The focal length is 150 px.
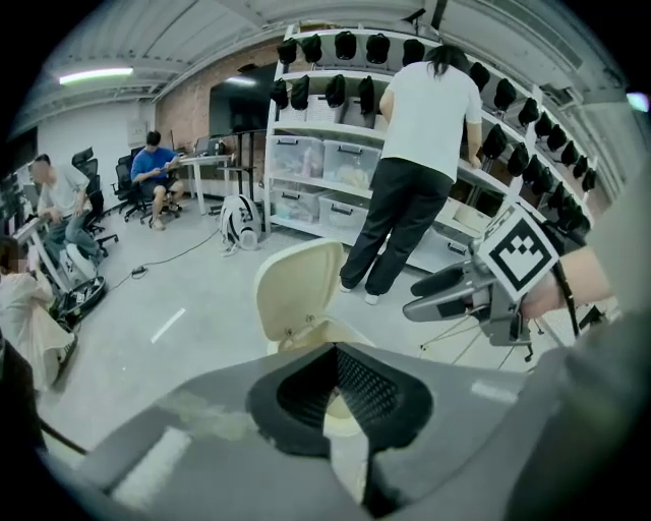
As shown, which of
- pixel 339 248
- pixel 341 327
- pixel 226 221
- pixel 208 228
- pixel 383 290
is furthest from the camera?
pixel 208 228

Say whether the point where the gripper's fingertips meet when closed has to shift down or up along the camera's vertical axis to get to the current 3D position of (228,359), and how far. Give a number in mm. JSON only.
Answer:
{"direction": "down", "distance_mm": 387}

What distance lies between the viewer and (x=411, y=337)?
2.689 ft

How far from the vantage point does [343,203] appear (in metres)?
1.138

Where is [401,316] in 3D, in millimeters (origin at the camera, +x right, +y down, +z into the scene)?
(481, 345, 936)

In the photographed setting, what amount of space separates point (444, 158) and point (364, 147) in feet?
1.839

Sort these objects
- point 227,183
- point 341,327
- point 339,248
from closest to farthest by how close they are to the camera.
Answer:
point 339,248
point 341,327
point 227,183

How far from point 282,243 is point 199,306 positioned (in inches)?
34.23

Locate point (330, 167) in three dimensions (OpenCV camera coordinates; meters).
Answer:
(0.009, -0.736, 1.036)

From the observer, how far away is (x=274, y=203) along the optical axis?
4.520ft

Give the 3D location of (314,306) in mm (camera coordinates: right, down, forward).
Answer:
(-33, 100, 357)

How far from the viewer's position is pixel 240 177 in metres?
1.645

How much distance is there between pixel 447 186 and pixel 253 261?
1.323 m

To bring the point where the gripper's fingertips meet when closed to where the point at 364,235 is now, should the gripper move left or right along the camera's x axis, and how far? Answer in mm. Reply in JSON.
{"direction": "right", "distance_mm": 199}

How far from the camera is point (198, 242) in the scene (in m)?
1.213

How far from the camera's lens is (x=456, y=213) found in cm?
98.4

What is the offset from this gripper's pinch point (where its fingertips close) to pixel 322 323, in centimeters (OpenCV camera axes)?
(-2.4, 10.2, 28.6)

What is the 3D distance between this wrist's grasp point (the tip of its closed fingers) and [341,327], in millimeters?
305

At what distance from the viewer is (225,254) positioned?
113.2 cm

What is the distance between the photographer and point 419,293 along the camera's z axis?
0.237 metres

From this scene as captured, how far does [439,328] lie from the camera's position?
0.888m

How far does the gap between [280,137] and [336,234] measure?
903mm

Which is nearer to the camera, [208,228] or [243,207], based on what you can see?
[243,207]

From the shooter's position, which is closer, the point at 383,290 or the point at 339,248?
the point at 339,248

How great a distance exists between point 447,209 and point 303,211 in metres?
1.186

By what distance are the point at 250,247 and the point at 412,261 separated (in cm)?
138.9

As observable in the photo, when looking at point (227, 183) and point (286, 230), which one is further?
point (227, 183)
